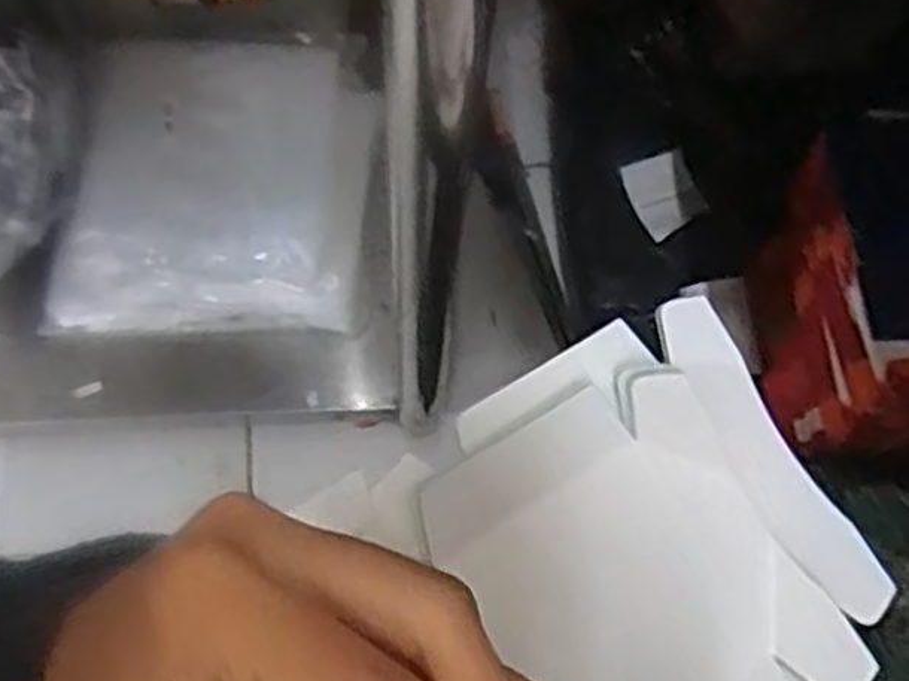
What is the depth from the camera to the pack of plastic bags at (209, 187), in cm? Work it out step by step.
Edges: (78, 193), (367, 191)
Actual size across the view: about 25.0 cm
Size in pixels = sqrt((367 - 78)^2 + (193 - 191)^2) = 289 px
Focal length: about 960 px
Depth = focal length * actual size / size in pixels = 960 * 25.0 / 289 = 83.0 cm
